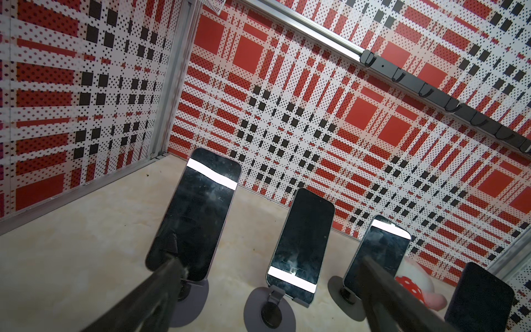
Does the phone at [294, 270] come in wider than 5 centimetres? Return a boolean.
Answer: True
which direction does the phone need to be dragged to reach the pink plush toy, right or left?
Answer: right
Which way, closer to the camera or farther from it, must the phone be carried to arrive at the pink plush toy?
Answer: farther
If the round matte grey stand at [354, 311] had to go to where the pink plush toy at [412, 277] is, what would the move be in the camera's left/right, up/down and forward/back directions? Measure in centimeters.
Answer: right 15.7, up 2.7, forward 6.1
